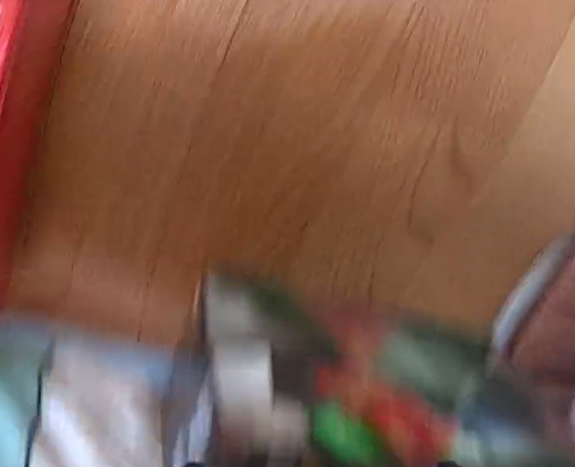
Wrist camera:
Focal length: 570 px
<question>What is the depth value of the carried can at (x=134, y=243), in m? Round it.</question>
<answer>Not found.</answer>
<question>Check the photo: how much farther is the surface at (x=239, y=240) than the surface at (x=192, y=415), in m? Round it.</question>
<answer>0.14</answer>
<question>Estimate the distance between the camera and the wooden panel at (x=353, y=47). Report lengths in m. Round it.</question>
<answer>0.31</answer>
